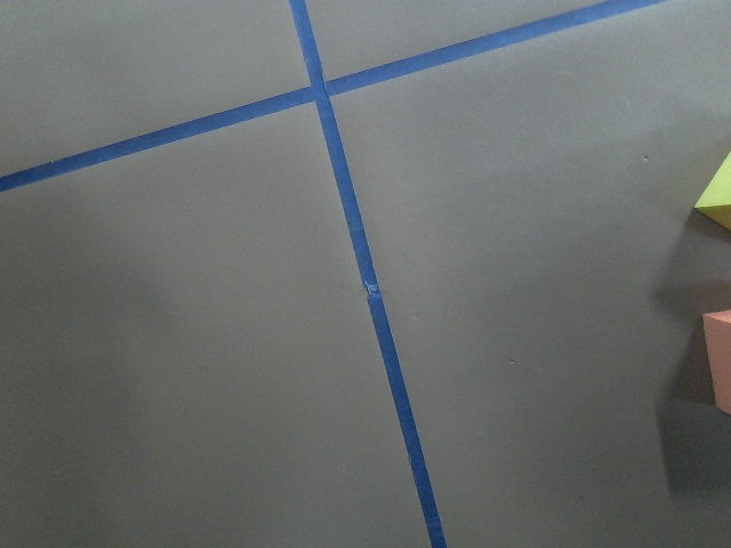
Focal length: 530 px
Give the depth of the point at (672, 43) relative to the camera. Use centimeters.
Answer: 32.7
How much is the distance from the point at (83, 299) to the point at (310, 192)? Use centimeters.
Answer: 17.2
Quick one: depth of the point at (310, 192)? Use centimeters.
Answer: 34.8
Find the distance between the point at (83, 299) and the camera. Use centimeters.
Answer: 36.3
